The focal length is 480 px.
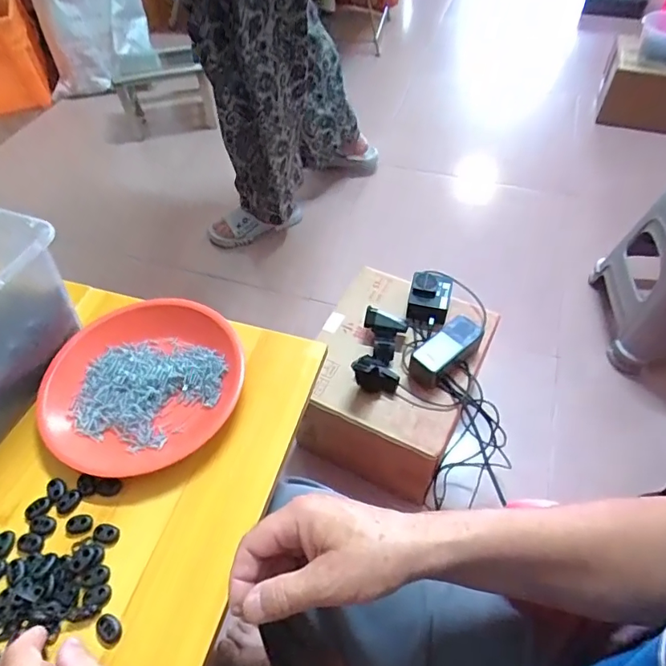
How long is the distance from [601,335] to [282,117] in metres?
0.86

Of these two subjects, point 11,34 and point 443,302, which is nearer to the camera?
point 443,302

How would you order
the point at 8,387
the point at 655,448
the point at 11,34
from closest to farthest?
the point at 8,387 < the point at 655,448 < the point at 11,34

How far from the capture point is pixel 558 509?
35.1cm

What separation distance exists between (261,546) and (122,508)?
6.54 inches

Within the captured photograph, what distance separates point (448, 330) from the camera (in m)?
0.79

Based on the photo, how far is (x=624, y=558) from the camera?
332mm

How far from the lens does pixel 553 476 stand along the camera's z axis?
1.16m

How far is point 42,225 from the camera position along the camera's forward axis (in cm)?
43.7

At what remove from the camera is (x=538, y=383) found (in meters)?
1.14

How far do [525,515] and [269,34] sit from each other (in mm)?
966

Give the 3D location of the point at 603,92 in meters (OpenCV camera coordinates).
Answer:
(0.901, -0.800, 1.603)

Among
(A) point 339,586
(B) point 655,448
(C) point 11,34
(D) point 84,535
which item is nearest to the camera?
(A) point 339,586

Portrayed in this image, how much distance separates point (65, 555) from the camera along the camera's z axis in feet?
1.30

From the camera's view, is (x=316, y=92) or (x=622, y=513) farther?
(x=316, y=92)

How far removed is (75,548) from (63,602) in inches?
1.67

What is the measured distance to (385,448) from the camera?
786mm

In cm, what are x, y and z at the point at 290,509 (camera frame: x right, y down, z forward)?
(-2.9, 12.1, 32.9)

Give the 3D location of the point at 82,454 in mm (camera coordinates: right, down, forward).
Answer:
(-227, 110, 435)

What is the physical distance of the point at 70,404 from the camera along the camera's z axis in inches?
18.72

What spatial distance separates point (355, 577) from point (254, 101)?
977mm

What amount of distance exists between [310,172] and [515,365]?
2.494 ft

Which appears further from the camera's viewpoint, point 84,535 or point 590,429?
point 590,429
